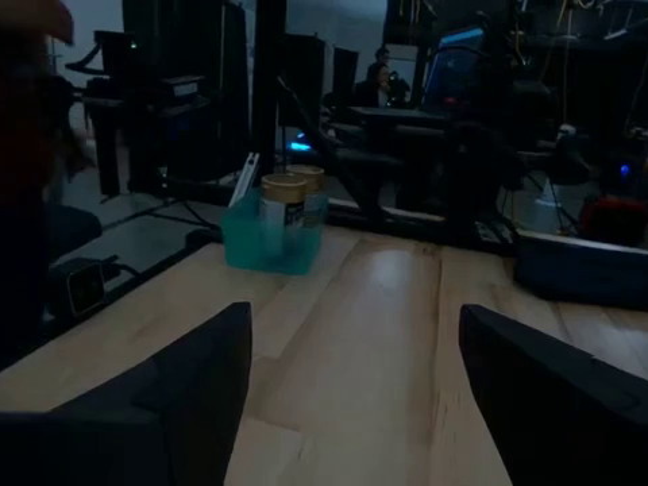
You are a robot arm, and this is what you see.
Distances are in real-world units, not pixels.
- What is the direct line distance between point (509,236) and point (336,290)? Round it. Reply in plain English.
- The vector from point (509,236) to point (336,290) has a length of 36 cm.
- What's farther from the viewpoint: point (509,236) or point (142,309)? Reply in plain English.
- Given point (509,236) and point (142,309), the farther one from the lens is point (509,236).
- Tell which is farther away: point (369,246) or point (587,43). Reply in plain English.
- Of point (369,246) and point (587,43), the more remote from the camera is point (587,43).
